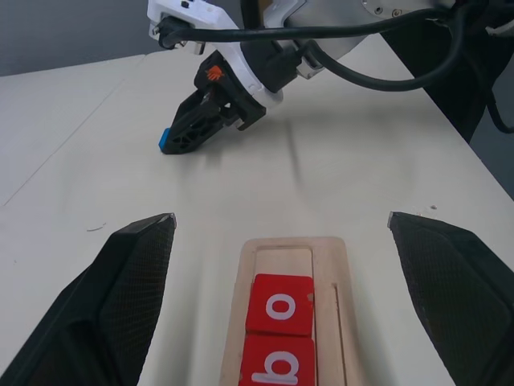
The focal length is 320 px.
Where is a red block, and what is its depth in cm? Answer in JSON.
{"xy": [281, 299], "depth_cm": 15.3}
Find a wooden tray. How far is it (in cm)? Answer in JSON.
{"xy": [318, 257], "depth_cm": 17.7}
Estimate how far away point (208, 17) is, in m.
0.206
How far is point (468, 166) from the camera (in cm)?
22.3
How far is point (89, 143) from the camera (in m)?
0.350
